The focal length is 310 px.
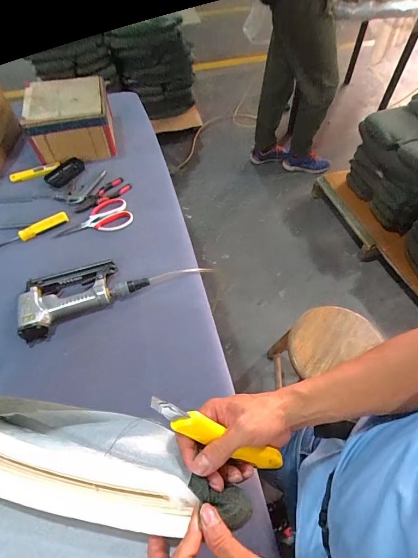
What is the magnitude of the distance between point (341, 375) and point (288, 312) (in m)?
1.18

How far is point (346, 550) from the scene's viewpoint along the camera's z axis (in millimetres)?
295

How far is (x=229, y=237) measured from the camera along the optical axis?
1.74 metres

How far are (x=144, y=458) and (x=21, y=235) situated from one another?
63.0cm

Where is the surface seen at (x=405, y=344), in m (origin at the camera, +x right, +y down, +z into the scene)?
(0.217, 0.073, 0.346)

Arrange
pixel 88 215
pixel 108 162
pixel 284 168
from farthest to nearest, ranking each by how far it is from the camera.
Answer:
pixel 284 168
pixel 108 162
pixel 88 215

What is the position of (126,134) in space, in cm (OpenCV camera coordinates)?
(-26.5, -46.5, 100.8)

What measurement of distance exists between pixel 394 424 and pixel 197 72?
252.2 cm

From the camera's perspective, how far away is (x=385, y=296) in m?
1.55

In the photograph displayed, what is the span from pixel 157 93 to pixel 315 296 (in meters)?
1.44

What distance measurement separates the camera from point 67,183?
0.86 meters

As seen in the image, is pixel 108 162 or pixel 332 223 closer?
pixel 108 162

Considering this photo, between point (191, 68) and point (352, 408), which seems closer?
point (352, 408)

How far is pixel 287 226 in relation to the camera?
174.0cm

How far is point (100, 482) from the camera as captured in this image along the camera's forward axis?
30.7cm

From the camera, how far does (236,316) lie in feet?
4.80

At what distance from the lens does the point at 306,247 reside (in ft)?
5.41

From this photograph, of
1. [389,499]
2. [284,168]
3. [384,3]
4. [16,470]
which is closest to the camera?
[389,499]

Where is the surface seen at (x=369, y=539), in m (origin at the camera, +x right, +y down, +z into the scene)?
(0.141, 0.229, 0.276)

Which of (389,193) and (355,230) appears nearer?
(389,193)

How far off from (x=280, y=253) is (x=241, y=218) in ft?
1.06

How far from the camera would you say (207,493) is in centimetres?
30.4

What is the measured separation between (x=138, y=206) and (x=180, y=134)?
146.0cm
